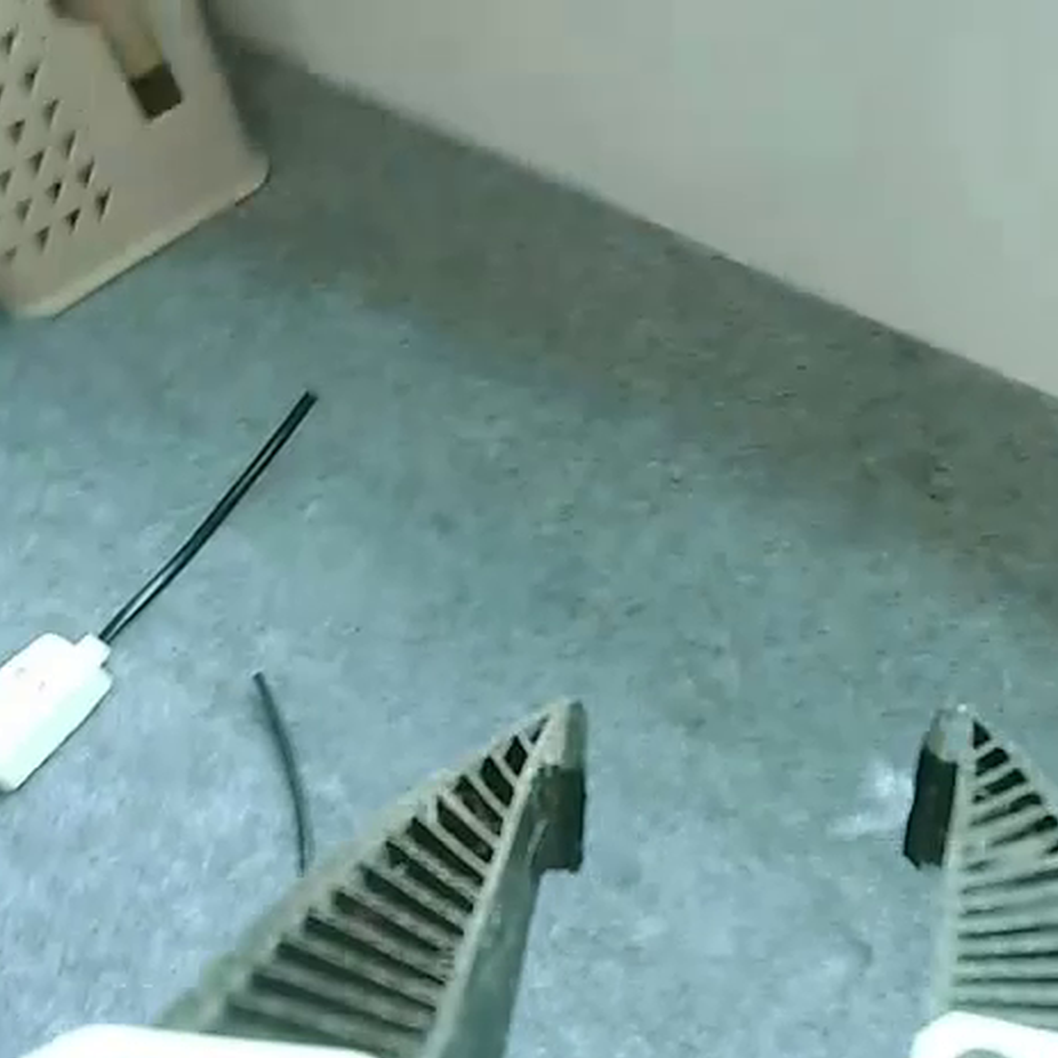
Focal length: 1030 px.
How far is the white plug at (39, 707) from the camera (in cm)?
38.8
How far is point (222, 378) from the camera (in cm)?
47.1
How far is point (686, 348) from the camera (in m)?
0.460
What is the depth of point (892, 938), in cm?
32.8
